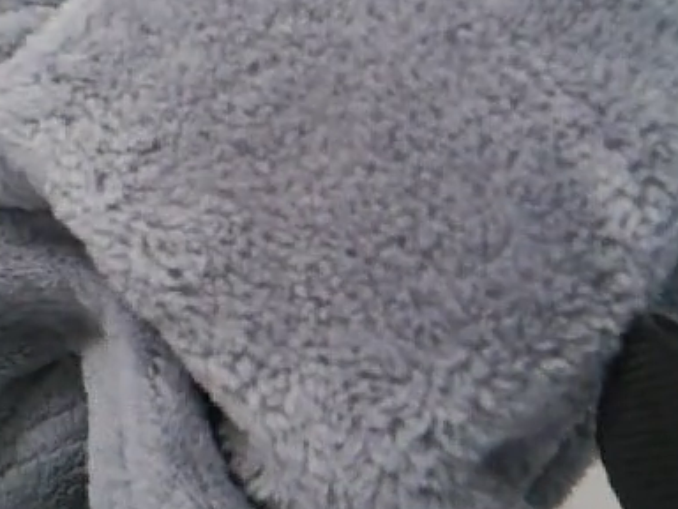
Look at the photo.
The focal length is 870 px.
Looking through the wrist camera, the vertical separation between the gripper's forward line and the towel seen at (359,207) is 0.028 m up.
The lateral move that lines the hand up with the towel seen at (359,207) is 0.013 m to the right.
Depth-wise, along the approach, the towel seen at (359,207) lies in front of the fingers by 0.006 m.
